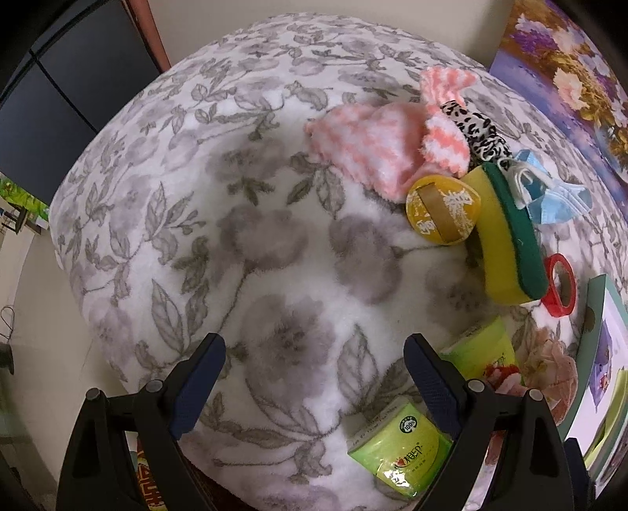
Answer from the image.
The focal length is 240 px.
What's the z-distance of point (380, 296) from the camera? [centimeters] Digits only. 15.2
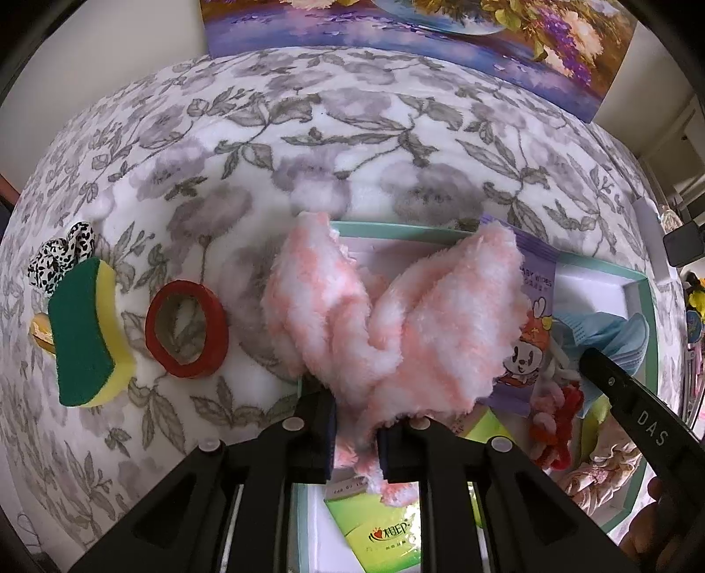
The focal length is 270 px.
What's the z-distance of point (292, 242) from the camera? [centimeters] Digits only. 10.8
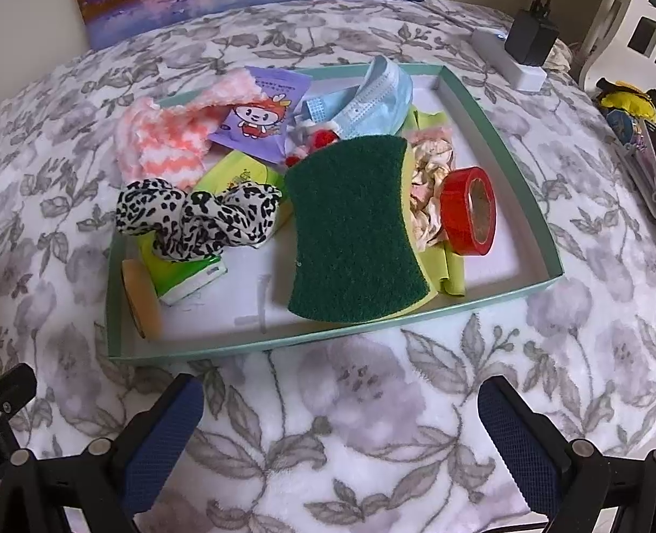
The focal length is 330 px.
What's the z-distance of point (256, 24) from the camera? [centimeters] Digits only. 36.8
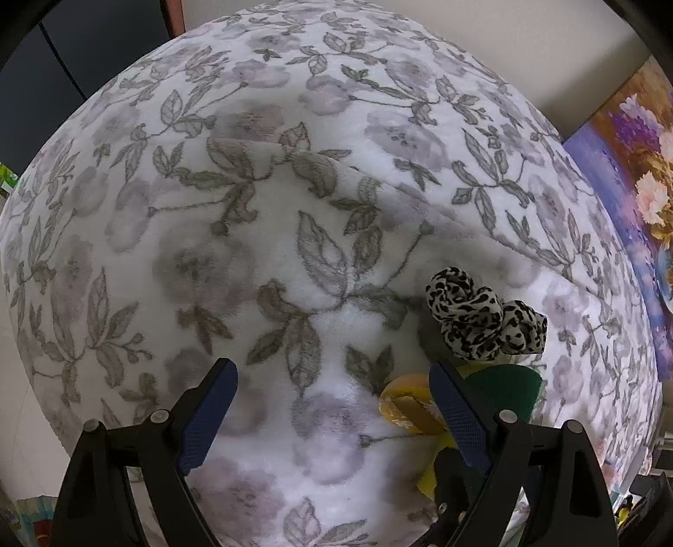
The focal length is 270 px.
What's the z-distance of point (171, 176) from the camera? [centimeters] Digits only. 16.4
